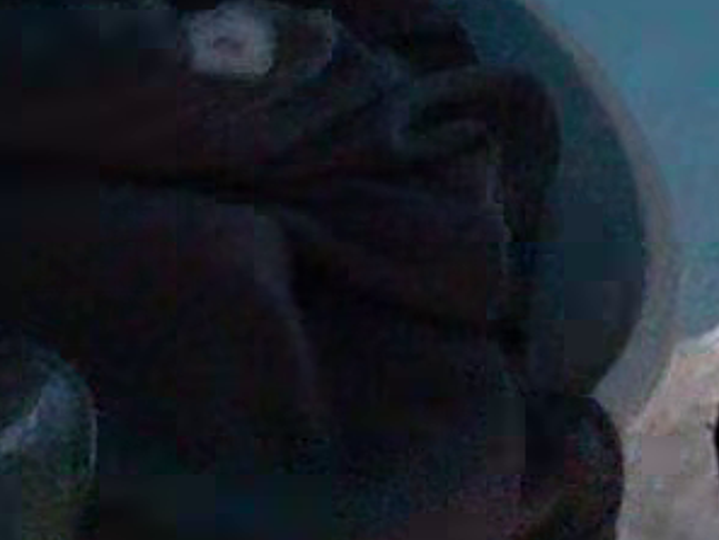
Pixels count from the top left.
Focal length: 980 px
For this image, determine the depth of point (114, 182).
About 0.167m.
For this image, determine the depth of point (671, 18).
About 0.424m.
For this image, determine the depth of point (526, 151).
About 0.293m.
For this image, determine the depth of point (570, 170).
About 0.360m.
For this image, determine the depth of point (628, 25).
About 0.431m.
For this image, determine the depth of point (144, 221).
About 0.162m.
